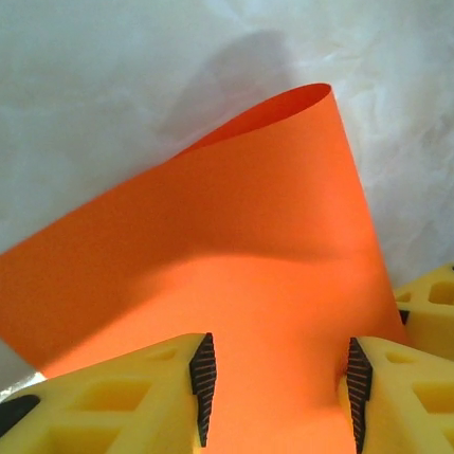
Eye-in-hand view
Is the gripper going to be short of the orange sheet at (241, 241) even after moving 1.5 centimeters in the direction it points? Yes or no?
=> Yes
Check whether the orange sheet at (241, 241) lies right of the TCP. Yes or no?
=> No
